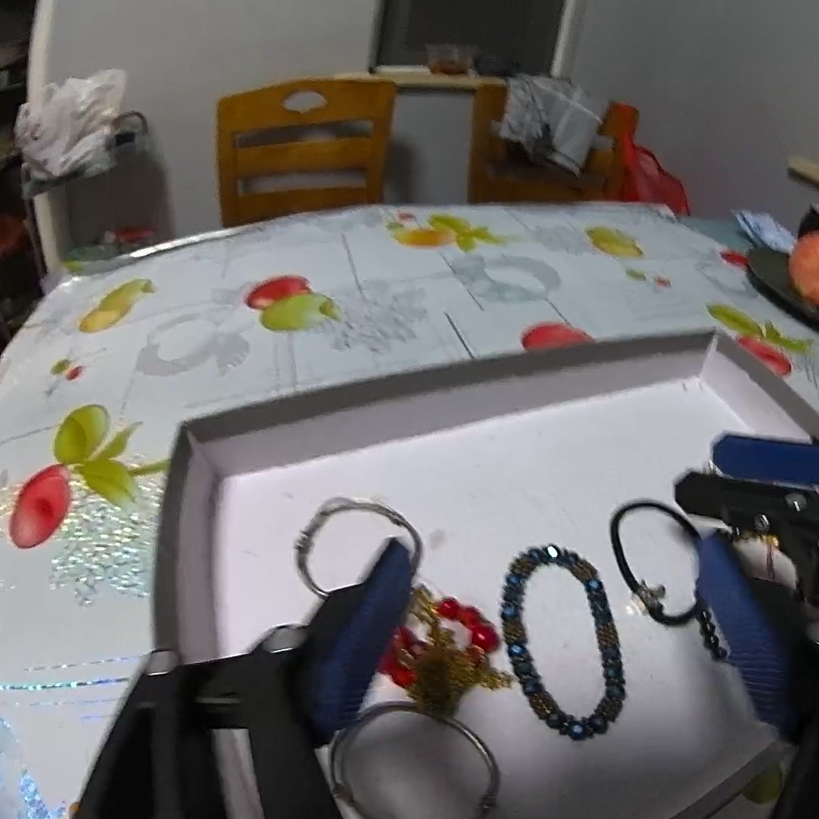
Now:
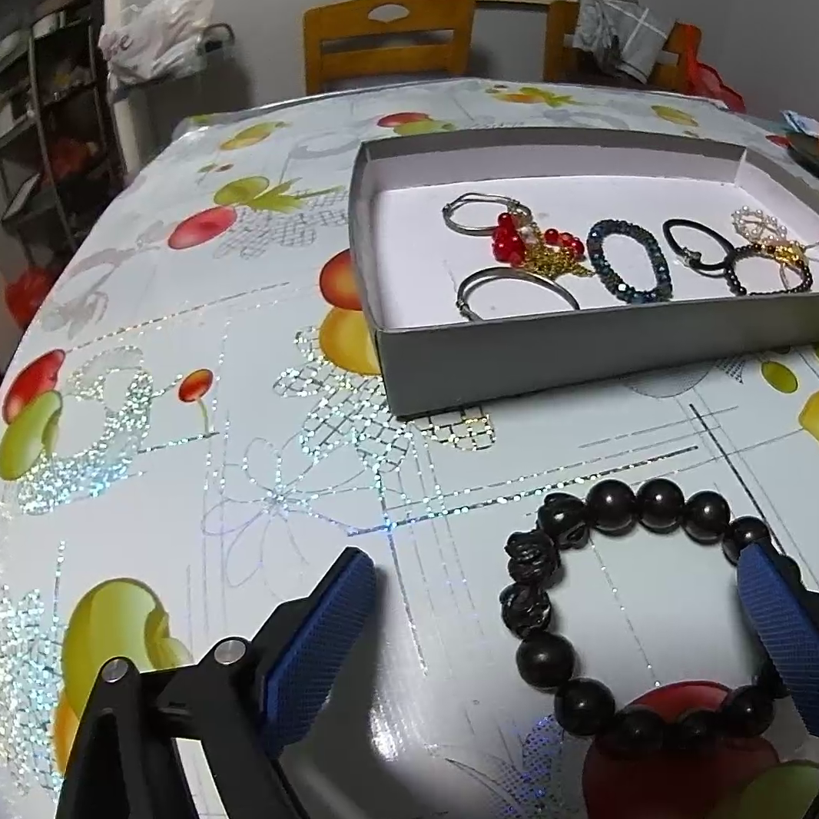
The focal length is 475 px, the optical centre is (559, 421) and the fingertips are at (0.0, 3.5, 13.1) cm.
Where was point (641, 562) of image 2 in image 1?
out of view
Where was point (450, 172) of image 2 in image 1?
[312, 446]
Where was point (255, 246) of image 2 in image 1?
[88, 579]
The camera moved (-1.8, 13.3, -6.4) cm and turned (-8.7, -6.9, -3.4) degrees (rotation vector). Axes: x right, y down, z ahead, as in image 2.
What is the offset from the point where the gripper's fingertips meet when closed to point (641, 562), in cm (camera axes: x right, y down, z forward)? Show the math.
Same point in image 1: out of view, so can't triangulate
Depth ≈ 13.3 cm
Right of the camera ≈ 2.4 cm
Down from the camera ≈ 4.1 cm
From the fingertips = (right, down, depth) - fingertips = (2.4, 4.1, 13.3) - (0.0, 3.5, 13.1) = (2.4, 0.6, 0.2) cm
Would closing now pinch that exact spot? maybe
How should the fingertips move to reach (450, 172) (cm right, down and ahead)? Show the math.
Same point in image 1: (312, 446)
Lens distortion: too large to triangulate
Depth ≈ 26.4 cm
Right of the camera ≈ -6.8 cm
Down from the camera ≈ -15.7 cm
From the fingertips = (right, down, depth) - fingertips = (-6.8, -15.7, 26.4) - (0.0, 3.5, 13.1) = (-6.8, -19.2, 13.3) cm
Would closing now pinch that exact spot? no
